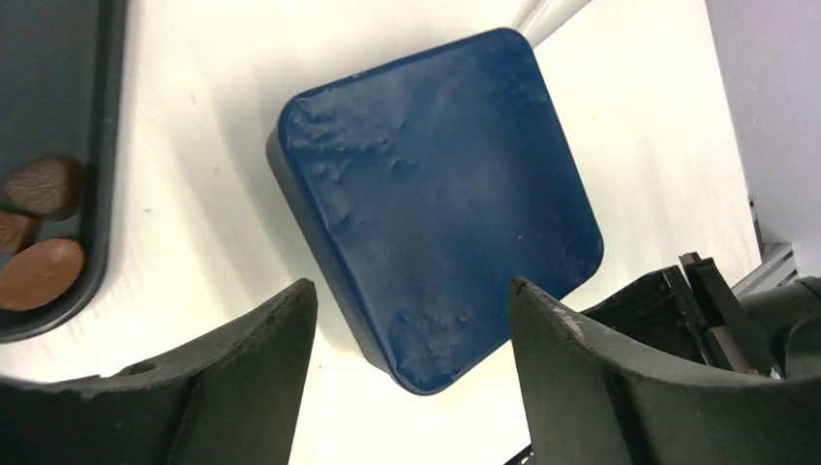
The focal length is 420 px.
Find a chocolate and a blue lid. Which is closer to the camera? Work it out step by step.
Chocolate: at (38, 275), depth ≈ 19.3 cm
Blue lid: at (420, 159), depth ≈ 24.4 cm
Compare the depths: 19.3 < 24.4
Closer to the camera: chocolate
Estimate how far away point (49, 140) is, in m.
0.209
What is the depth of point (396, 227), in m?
0.235
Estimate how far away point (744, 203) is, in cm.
55.9
